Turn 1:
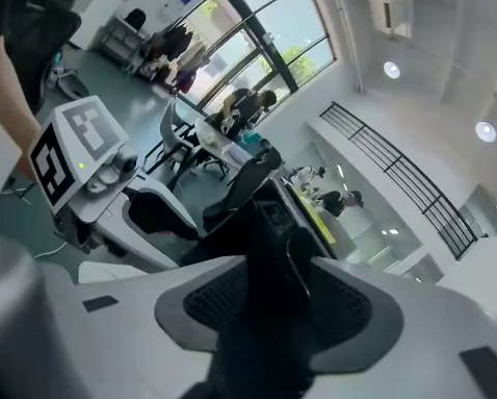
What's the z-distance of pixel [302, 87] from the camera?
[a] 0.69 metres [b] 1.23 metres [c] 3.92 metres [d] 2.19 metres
c
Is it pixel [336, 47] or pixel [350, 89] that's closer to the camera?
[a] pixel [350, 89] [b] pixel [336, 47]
b
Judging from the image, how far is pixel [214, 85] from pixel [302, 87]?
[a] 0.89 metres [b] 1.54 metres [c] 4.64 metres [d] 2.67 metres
d
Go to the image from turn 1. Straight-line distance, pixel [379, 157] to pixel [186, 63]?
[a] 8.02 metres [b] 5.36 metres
b
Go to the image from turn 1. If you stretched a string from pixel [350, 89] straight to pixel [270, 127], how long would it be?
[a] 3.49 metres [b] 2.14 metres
a
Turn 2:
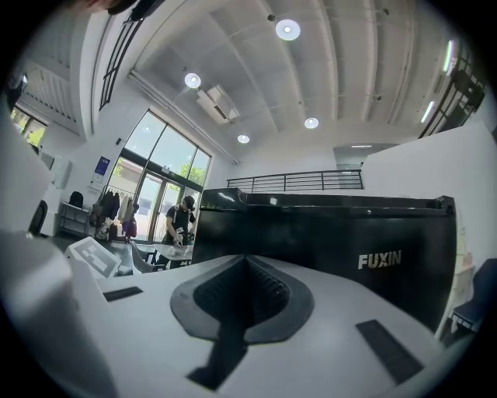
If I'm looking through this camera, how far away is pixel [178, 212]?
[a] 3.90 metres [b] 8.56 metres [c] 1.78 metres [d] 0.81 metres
c
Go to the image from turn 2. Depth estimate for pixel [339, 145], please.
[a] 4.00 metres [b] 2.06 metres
a
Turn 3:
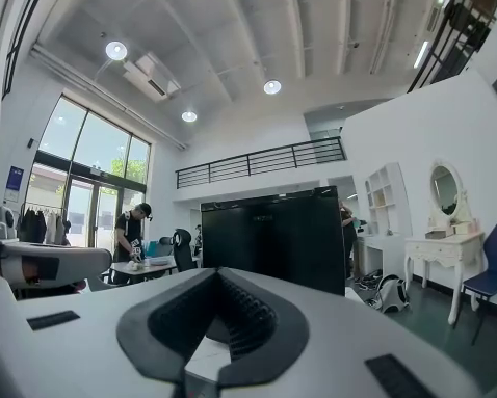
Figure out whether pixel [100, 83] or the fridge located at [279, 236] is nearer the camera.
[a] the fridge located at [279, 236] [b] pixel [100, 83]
a
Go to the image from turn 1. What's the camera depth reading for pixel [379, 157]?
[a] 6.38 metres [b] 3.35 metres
b
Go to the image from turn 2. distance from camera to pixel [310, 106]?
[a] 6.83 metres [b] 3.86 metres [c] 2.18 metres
b
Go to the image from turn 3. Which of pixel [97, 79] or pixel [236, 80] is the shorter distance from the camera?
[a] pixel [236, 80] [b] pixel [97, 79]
b
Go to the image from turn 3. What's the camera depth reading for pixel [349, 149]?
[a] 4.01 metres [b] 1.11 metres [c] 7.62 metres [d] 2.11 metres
a
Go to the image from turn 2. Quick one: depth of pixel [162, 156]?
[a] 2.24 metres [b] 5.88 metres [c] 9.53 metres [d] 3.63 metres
d
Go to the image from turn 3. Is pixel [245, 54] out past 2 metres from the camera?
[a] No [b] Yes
b
